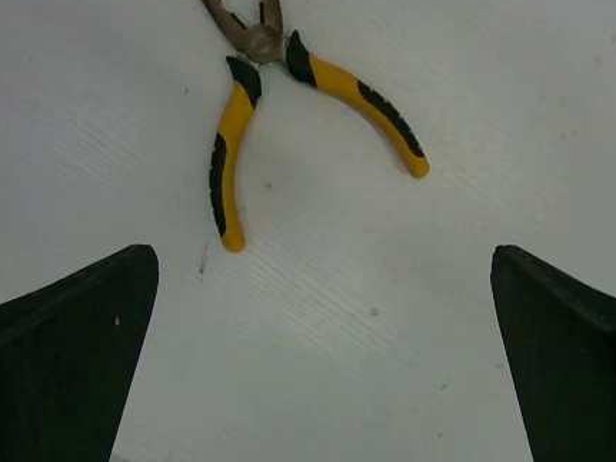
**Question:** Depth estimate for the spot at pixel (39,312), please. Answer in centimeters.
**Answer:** 10.0

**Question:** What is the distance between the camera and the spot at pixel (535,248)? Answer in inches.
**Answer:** 12.2

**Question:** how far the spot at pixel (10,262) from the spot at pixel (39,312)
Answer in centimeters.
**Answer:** 21.0

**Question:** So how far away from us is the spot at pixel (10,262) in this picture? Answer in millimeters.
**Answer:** 285

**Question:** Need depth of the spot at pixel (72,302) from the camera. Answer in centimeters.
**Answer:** 10.8

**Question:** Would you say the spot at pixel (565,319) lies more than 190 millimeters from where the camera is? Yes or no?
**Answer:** No.

